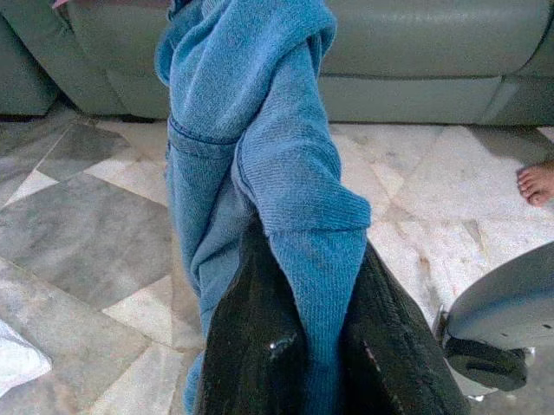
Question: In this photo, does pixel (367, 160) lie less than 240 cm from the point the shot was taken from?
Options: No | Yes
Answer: Yes

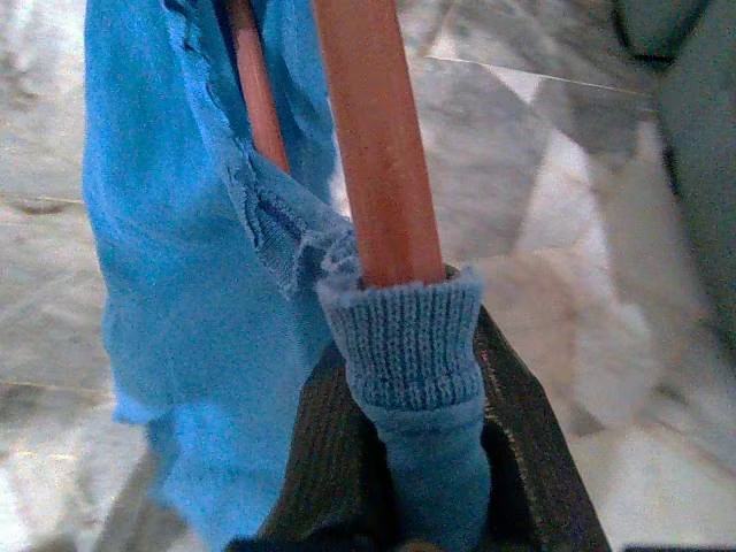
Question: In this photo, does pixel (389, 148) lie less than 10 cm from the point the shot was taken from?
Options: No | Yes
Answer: Yes

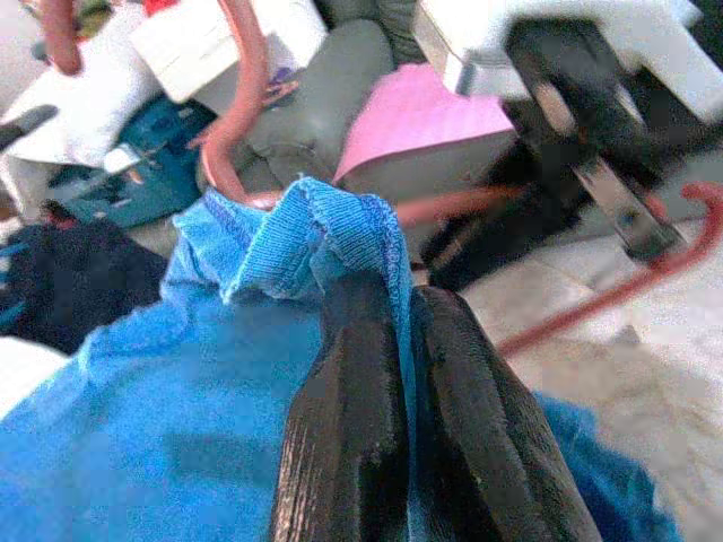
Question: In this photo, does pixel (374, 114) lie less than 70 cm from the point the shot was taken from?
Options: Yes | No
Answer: No

